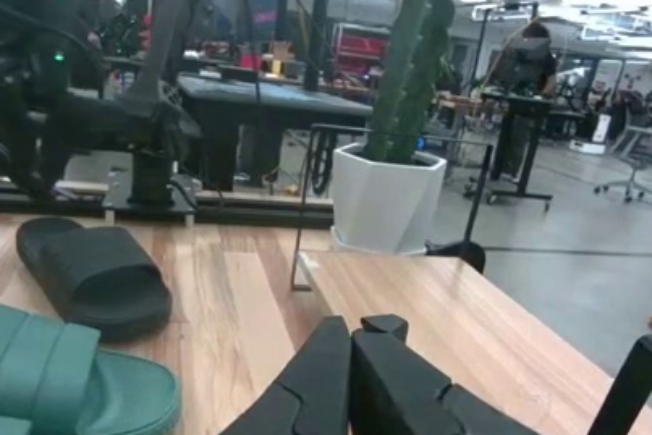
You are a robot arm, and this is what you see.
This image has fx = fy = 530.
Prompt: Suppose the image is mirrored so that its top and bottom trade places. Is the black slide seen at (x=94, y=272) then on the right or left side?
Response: left

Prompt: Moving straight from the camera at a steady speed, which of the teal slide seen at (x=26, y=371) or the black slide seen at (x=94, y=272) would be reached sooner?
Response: the teal slide

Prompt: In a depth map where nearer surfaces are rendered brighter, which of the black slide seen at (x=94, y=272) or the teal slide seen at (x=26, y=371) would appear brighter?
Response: the teal slide

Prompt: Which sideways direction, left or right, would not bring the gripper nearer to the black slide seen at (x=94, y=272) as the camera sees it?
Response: right

